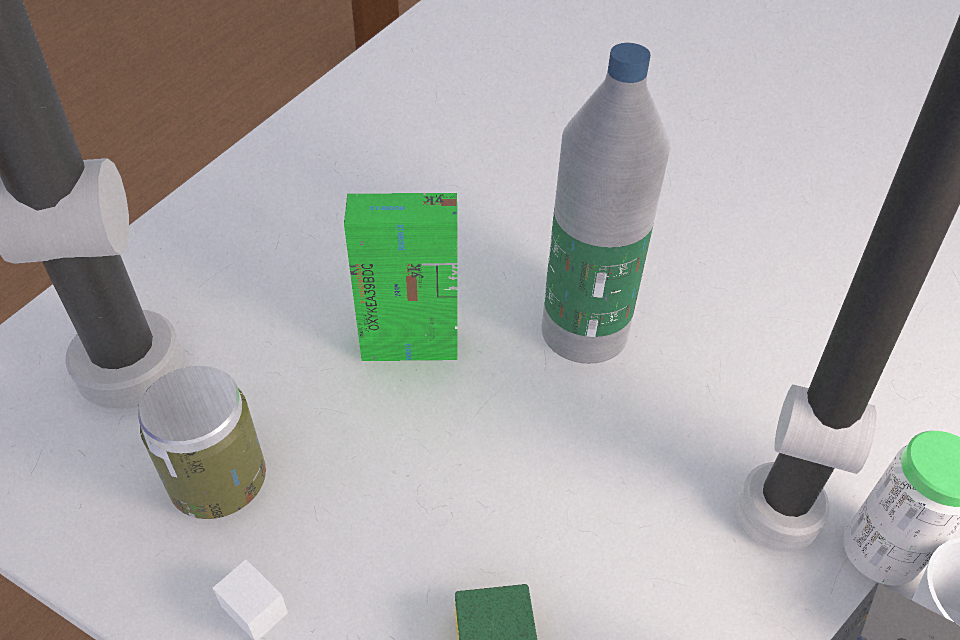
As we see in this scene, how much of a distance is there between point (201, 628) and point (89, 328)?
0.27 meters

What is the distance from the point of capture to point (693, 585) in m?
0.69

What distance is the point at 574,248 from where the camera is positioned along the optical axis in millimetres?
740

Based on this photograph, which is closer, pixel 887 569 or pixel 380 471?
pixel 887 569

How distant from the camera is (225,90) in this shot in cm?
272.6

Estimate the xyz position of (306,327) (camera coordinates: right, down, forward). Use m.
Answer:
(-0.175, 0.008, 0.865)

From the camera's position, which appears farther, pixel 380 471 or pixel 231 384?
pixel 380 471

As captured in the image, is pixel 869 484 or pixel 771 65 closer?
pixel 869 484

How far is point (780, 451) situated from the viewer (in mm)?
632

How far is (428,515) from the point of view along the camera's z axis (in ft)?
2.38

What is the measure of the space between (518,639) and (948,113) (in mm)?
440

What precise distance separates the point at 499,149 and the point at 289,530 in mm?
558

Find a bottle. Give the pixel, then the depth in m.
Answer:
[604, 212], 0.699 m

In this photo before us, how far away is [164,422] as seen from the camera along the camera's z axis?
0.65 meters

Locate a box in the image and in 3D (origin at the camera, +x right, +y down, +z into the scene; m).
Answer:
[404, 274], at (-0.066, -0.040, 0.750)

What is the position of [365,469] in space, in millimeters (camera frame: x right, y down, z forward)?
(-101, 131, 755)

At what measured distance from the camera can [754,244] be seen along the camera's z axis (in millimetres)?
962

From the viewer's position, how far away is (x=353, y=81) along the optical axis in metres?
1.17

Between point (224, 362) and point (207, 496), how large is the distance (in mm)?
179
